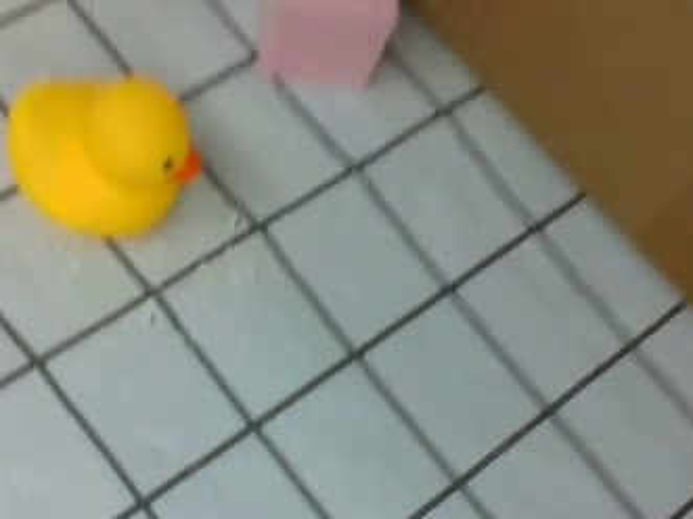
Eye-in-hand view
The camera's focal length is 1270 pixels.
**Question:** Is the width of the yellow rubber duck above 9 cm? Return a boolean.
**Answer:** False

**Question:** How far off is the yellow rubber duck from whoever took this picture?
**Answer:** 33.8 cm.

